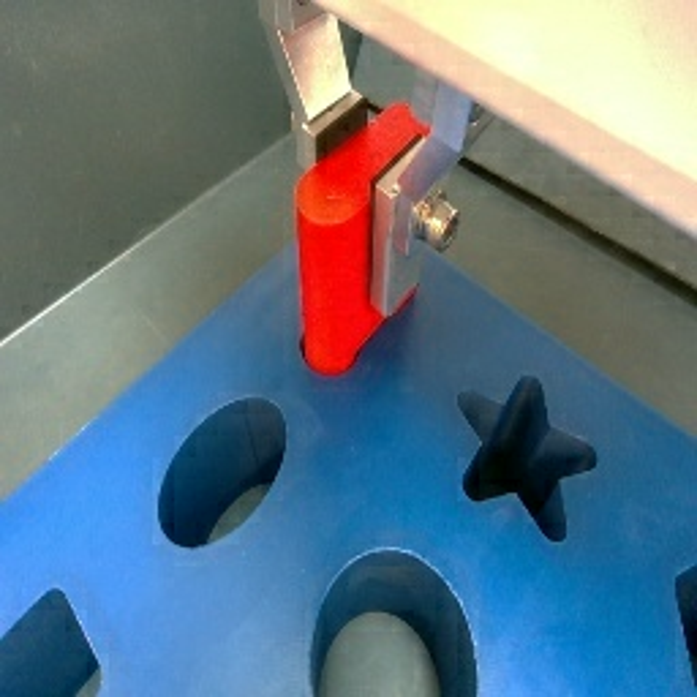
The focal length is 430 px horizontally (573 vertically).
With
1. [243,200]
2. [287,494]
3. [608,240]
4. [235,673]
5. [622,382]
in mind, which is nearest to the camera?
[235,673]

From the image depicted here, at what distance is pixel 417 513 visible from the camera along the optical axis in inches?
5.16

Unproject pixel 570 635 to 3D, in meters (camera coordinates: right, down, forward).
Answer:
(0.062, 0.059, 0.114)

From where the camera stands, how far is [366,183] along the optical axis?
0.410 ft

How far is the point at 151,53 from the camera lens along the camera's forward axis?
250 mm

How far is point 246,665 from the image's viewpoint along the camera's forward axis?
11.1 cm

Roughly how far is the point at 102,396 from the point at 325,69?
16.5cm

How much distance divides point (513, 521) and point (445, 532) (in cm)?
2.1

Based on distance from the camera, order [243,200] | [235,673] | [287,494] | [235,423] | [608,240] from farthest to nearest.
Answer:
[243,200]
[608,240]
[235,423]
[287,494]
[235,673]

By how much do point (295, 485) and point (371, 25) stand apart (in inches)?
3.87

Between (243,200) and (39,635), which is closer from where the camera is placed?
(39,635)

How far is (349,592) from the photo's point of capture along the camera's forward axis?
13.7 cm

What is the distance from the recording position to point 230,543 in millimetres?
126

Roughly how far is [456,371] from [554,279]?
0.433 feet

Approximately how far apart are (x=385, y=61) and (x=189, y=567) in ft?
0.988

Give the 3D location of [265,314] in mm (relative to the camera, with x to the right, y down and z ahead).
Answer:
(-30, -10, 171)

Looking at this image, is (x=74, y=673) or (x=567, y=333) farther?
(x=567, y=333)

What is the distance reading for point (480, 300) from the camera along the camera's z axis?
0.573ft

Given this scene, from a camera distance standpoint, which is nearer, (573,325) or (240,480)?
(240,480)

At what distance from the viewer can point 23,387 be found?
0.214 metres

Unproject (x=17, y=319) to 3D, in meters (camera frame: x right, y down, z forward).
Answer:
(-0.181, -0.012, 0.236)

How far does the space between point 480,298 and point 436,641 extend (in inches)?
3.90

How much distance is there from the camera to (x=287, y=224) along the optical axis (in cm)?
27.7
